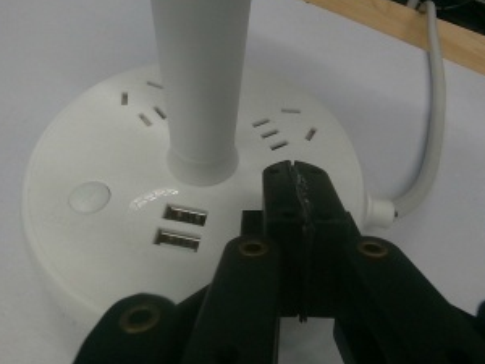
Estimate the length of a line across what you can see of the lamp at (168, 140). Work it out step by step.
Physical span ≈ 10.7 cm
Endpoints: (23, 202), (294, 87)
Span in pixels = √((294 − 23)² + (202 − 87)²) = 294 px
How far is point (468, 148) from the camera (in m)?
0.183
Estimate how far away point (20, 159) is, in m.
0.148
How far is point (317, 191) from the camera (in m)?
0.084
